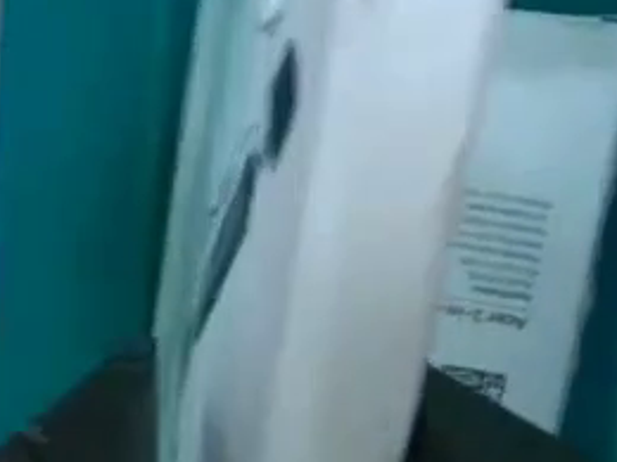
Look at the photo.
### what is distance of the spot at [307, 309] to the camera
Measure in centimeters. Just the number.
8.2

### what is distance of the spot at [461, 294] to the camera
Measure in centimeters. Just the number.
16.0

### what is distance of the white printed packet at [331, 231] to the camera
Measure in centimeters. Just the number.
8.0

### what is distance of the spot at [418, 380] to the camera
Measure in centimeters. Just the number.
8.4

